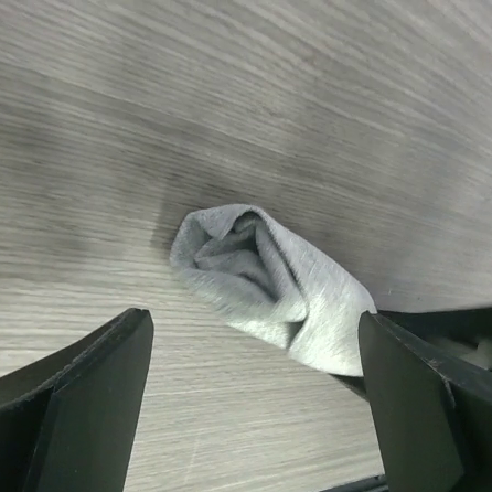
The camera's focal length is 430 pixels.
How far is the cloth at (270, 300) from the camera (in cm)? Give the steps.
Physical span ≈ 4.6 cm
Edge pixels: (248, 332), (309, 244)
Span in pixels = sqrt((309 - 248)^2 + (332 - 244)^2) = 107 px
Depth = focal length * physical span / span in pixels = 430 * 4.6 / 107 = 18.5 cm
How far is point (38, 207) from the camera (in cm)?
15.0
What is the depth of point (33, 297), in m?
0.16
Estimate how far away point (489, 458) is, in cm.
6.5
